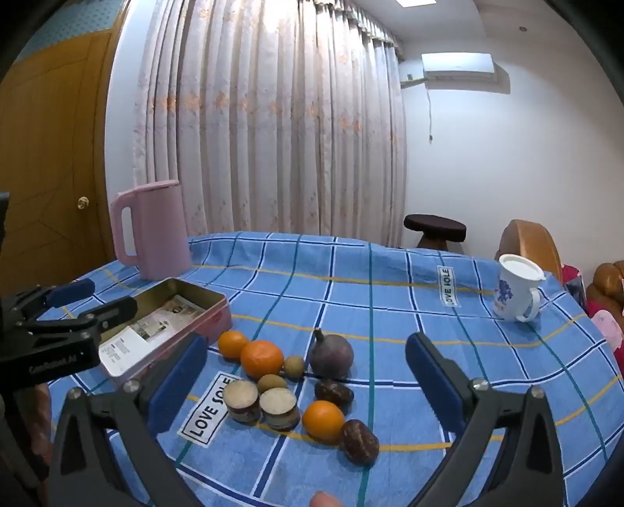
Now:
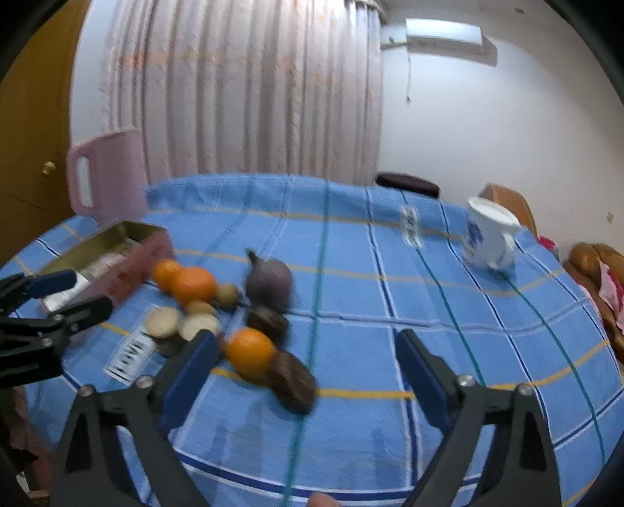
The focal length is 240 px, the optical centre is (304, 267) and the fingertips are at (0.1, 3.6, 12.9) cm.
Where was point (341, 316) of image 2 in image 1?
[393, 383]
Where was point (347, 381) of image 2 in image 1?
[401, 438]
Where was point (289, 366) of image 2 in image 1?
[360, 431]
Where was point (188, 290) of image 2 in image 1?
[258, 362]
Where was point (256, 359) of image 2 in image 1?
[329, 426]
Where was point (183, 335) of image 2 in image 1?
[263, 407]
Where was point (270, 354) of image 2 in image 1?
[340, 421]
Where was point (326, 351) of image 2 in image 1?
[382, 414]
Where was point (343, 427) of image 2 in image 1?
[398, 474]
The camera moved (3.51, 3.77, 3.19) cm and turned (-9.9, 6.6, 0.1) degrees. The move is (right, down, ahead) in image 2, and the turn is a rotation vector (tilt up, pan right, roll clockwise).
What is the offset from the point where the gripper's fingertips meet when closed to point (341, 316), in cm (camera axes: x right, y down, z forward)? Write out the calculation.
Match in image 1: (393, 383)
Lens distortion: too large to triangulate
Depth by eye ≈ 22.4 cm
Right of the camera = (x - centre x) · depth / focal length = (341 - 304) · 22.4 / 240 = 3.5 cm
Down from the camera = (y - centre y) · depth / focal length = (316 - 267) · 22.4 / 240 = 4.6 cm
Offset = (right, down, depth) - fingertips = (3.5, 4.6, 22.4) - (0.1, 3.6, 12.9) = (3.4, 1.0, 9.5) cm
Is that point where the fingertips would close? no
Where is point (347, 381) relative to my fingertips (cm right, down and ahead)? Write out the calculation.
Match in image 1: (401, 438)
Lens distortion: too large to triangulate
Depth by eye ≈ 16.3 cm
Right of the camera ≈ 3.2 cm
Down from the camera ≈ 8.6 cm
Offset = (right, down, depth) - fingertips = (3.2, 8.6, 16.3) - (0.1, 3.6, 12.9) = (3.1, 5.0, 3.4) cm
Is that point where the fingertips would close? no
